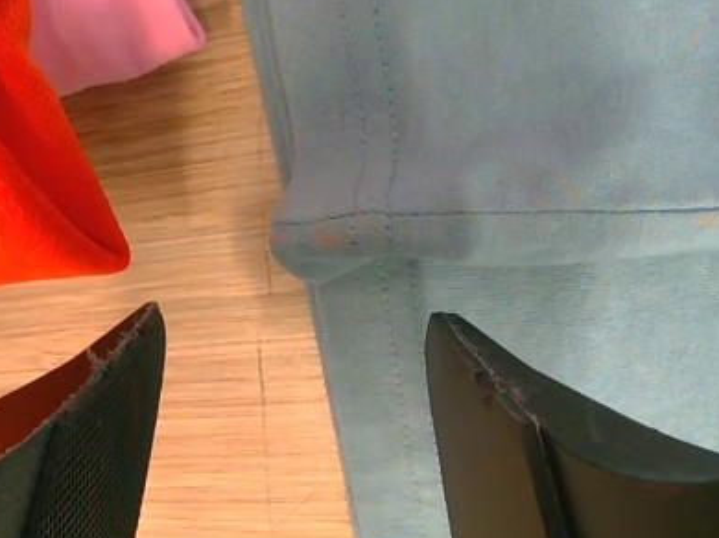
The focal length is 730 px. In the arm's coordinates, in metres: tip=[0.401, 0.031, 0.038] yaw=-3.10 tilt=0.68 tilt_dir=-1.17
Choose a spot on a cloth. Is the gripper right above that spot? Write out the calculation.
Cloth: at (113, 15)
Spot straight below the gripper: (330, 292)
Error right in the image ≈ -0.038 m
Error up in the image ≈ 0.063 m
Image right, in the arm's axes = (cos(yaw), sin(yaw)) = (cos(-3.10), sin(-3.10)) = (-0.999, -0.042)
Image up, in the arm's axes = (-sin(yaw), cos(yaw)) = (0.042, -0.999)
Move = error right × image right + error up × image up = -0.038 × (-0.999, -0.042) + 0.063 × (0.042, -0.999) = (0.041, -0.061) m
New position = tip + move = (0.401, 0.031) + (0.041, -0.061) = (0.442, -0.030) m
Length of the move = √(0.041² + (-0.061)²) = 0.073 m
Lined up (within 0.02 m)? 0.073 ≥ 0.02, so no
